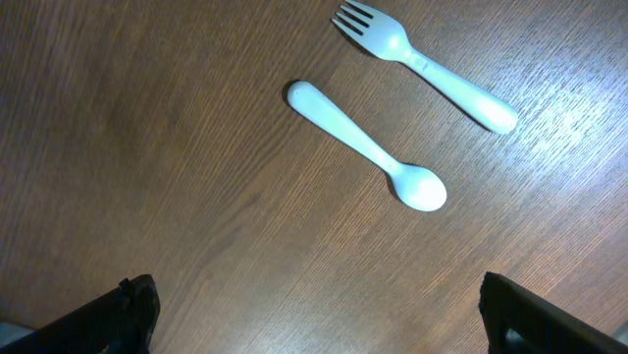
Work out how far left or right the fork is from the claw. Answer in mm.
45 to the right
Are my fingertips within 90 mm of the white utensil @ x=419, y=187?
no
The fork - up or down from the gripper axis in the wrist image?
up
Determine if the end effector, advanced 320 mm along its pointing direction, would still be short of the fork.
no
